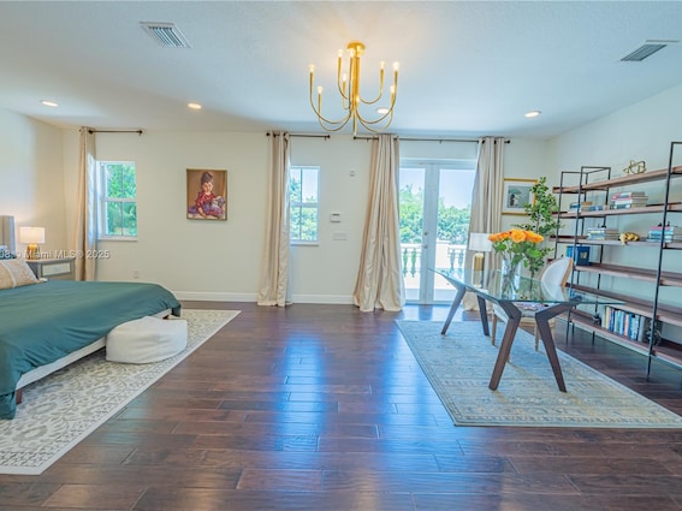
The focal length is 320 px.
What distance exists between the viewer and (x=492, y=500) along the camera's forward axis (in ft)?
4.69

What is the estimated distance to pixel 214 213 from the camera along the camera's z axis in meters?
5.02

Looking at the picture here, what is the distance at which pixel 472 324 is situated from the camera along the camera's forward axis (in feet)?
13.5

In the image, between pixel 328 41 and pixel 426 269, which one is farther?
pixel 426 269

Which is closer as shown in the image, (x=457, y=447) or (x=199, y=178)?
(x=457, y=447)

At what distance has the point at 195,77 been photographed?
3.08 metres

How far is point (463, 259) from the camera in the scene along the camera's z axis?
515 cm

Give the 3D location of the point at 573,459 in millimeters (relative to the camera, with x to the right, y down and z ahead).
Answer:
(1230, 1084, 1695)

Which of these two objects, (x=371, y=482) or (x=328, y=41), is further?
(x=328, y=41)

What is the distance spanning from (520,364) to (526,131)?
338cm

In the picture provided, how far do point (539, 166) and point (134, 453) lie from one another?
19.1ft

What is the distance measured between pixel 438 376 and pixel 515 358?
945 mm

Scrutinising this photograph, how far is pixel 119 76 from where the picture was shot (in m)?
3.09

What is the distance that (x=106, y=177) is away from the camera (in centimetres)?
508

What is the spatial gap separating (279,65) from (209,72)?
2.32ft

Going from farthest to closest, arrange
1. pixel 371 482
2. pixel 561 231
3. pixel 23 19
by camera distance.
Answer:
pixel 561 231 → pixel 23 19 → pixel 371 482

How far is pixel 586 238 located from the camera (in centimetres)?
373

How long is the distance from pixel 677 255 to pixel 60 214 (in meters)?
7.75

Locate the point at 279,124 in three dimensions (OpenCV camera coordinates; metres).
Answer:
(-0.87, -1.86, 4.53)

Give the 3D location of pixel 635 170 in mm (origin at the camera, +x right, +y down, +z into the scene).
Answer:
(3170, -919, 3442)

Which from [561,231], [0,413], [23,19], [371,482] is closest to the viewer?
[371,482]

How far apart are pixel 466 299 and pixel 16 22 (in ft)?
18.2

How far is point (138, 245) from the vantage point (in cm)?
508
